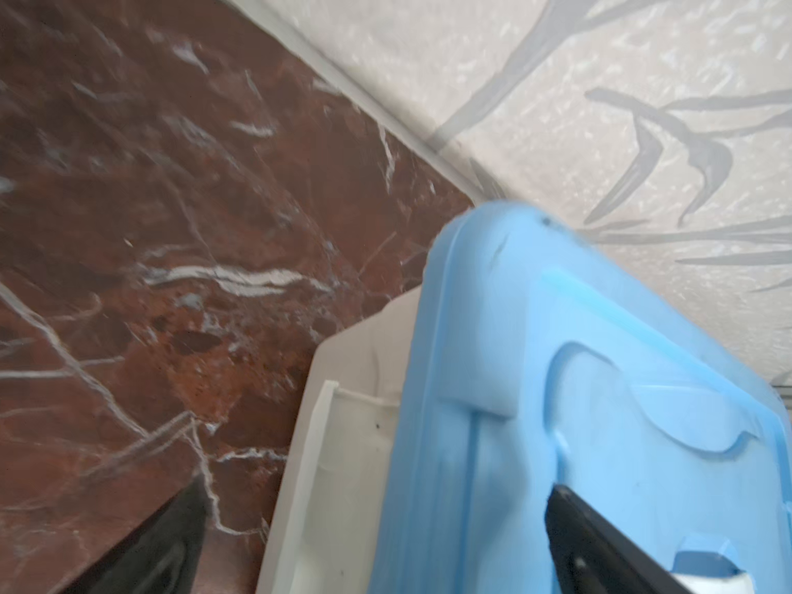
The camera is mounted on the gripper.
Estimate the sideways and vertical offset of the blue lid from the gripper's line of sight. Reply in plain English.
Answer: Move 68 millimetres to the right and 12 millimetres up.
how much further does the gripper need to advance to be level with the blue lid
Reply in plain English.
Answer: Something like 35 millimetres.
